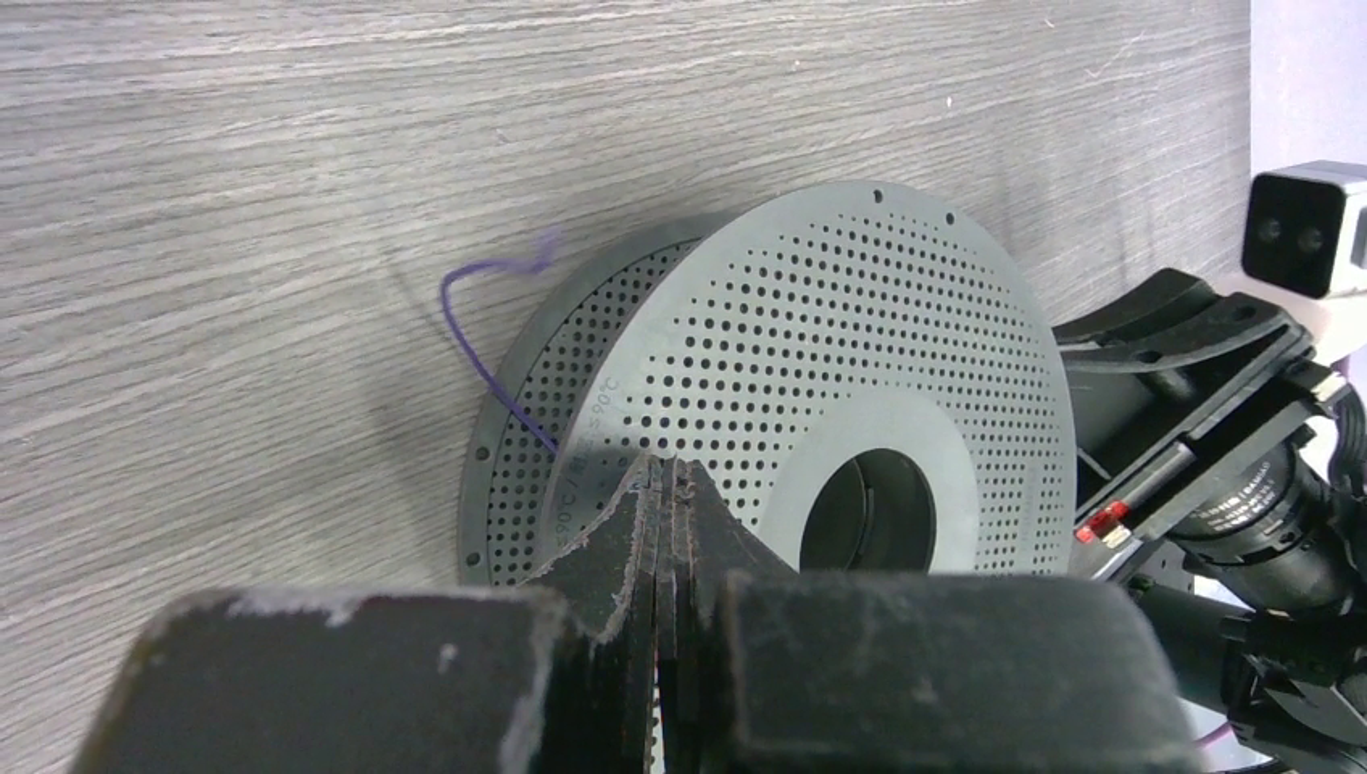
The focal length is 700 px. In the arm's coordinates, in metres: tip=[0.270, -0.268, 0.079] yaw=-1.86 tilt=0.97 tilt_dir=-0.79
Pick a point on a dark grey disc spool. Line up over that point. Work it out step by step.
Dark grey disc spool: at (556, 350)
Where the gripper would land: (542, 440)
Offset right in the picture ≈ 0.006 m
Offset up in the picture ≈ 0.027 m
Picture right, in the arm's axes = (cos(yaw), sin(yaw)) = (cos(-1.86), sin(-1.86)) = (-0.285, -0.958)
Picture up, in the arm's axes = (-sin(yaw), cos(yaw)) = (0.958, -0.285)
Move = offset right × picture right + offset up × picture up = 0.006 × (-0.285, -0.958) + 0.027 × (0.958, -0.285) = (0.024, -0.013) m
New position = tip + move = (0.270, -0.268) + (0.024, -0.013) = (0.294, -0.281) m
Length of the move = √(0.024² + (-0.013)²) = 0.027 m
Lined up already (within 0.02 m)? 0.027 ≥ 0.02, so no
